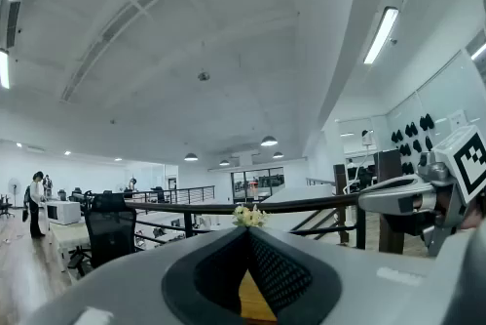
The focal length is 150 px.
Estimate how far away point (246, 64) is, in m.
2.684
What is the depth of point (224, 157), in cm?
592.9
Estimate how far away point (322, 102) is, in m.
1.874
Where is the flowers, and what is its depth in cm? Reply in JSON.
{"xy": [248, 217], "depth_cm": 71.4}
